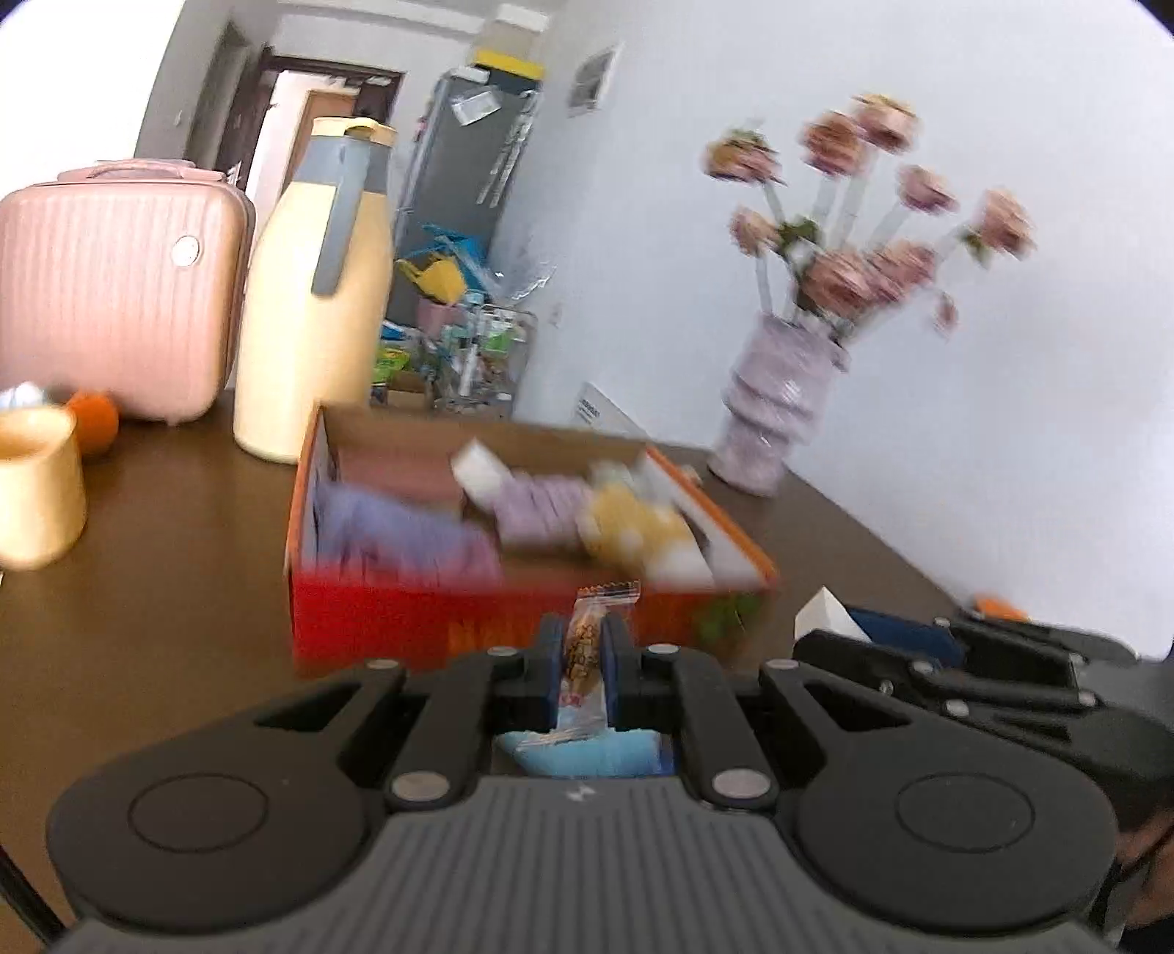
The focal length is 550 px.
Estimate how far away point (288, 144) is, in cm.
351.9
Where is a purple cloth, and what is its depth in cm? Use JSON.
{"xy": [536, 511], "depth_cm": 43.6}
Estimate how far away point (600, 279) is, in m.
1.719
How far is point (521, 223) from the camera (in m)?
2.501
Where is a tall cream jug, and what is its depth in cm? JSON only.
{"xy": [320, 273], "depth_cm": 37.1}
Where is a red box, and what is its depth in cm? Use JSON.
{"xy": [344, 621], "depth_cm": 26.3}
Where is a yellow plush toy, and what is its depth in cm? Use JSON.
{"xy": [625, 531], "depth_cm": 41.7}
